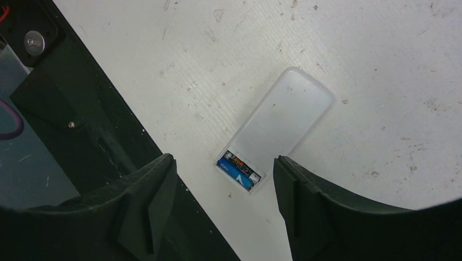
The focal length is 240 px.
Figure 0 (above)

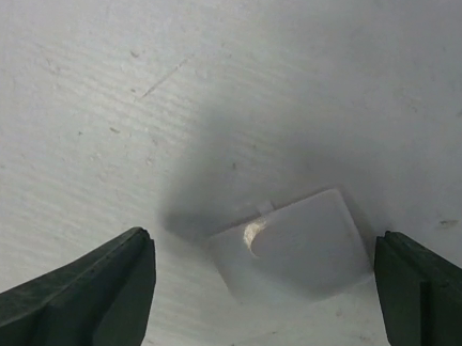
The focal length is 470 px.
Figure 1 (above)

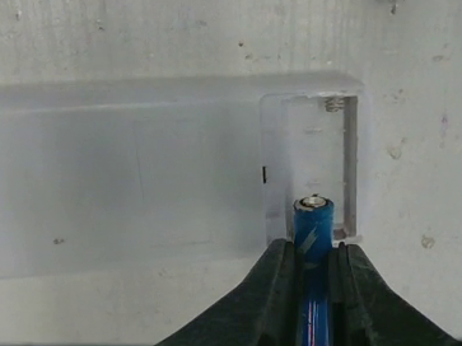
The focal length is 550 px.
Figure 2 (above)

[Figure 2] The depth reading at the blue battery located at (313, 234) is 137 millimetres.
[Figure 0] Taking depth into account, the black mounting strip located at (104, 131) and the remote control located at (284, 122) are 216 millimetres apart.
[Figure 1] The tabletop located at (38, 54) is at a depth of 149 millimetres.
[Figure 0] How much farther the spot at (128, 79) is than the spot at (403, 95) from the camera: 57 millimetres.
